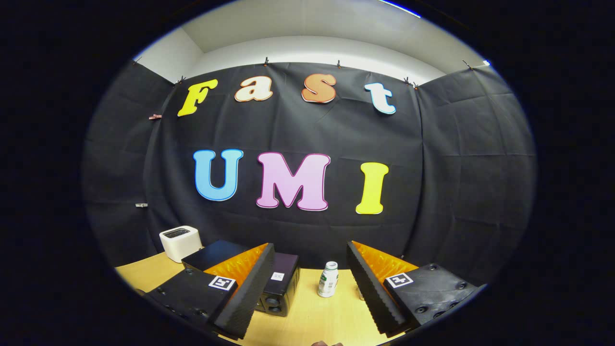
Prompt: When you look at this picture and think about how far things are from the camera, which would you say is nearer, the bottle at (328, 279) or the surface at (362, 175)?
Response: The bottle at (328, 279)

